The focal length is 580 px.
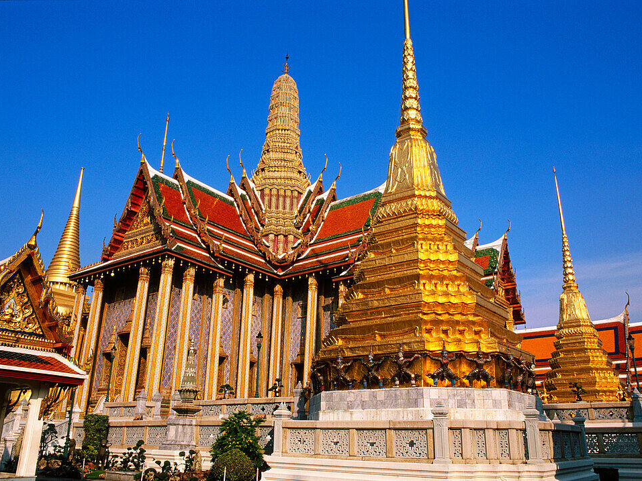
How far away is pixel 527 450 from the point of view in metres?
8.96

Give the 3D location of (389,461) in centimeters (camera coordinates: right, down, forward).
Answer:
(105, 337, 886)

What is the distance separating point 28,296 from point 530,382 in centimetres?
1078

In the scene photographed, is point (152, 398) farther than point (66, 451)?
Yes

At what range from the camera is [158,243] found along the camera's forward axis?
2236cm

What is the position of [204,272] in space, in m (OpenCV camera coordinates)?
(-4.65, 1.29, 23.24)

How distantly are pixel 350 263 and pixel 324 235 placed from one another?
434cm

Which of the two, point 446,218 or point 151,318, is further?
point 151,318

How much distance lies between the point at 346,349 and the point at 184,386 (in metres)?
4.00

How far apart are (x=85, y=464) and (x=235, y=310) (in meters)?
11.2

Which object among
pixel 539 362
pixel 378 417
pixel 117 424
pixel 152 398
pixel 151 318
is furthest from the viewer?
pixel 539 362

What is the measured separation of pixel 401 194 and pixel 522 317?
685 inches

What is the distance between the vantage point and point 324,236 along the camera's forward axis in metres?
26.7

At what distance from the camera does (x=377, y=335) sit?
12.9 m

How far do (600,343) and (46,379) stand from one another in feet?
72.3

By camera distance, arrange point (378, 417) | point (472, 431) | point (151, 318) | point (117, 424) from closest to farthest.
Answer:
point (472, 431) < point (378, 417) < point (117, 424) < point (151, 318)

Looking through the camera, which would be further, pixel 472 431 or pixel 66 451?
pixel 66 451

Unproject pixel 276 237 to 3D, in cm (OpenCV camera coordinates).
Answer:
(-208, -13, 2715)

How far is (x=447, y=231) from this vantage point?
14556 millimetres

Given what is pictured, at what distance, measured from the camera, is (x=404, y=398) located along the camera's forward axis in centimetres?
1147

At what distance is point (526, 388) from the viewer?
13.2 m

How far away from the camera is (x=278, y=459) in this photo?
393 inches

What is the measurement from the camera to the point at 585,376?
866 inches
